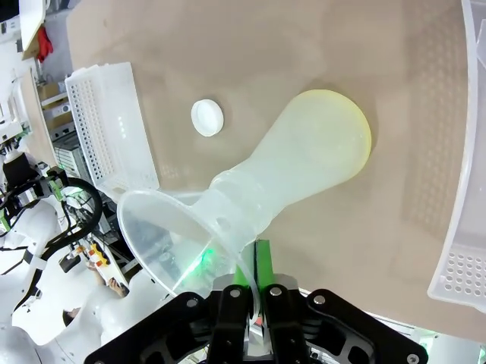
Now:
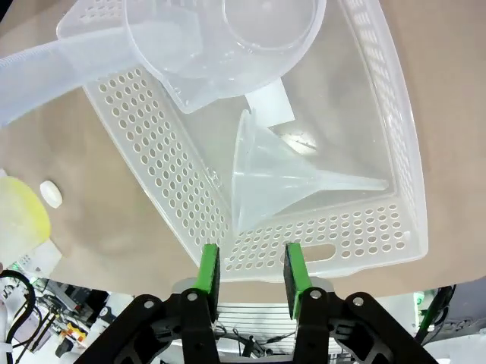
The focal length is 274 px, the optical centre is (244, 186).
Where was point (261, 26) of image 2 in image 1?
out of view
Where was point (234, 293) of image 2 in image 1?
[374, 303]
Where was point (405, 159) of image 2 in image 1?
out of view
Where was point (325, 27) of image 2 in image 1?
out of view
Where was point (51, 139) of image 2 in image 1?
[259, 56]
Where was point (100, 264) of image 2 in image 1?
hidden
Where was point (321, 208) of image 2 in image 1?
out of view
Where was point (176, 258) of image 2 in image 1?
[343, 249]
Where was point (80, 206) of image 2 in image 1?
[248, 148]
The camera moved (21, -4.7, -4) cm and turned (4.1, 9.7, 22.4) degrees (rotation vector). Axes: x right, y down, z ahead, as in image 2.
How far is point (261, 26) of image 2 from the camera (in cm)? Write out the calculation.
Same point in image 1: out of view, so can't triangulate
Depth ≈ 19.9 cm
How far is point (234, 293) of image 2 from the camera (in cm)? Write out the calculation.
Same point in image 1: (374, 303)
Lens distortion: too large to triangulate
Depth ≈ 41.7 cm
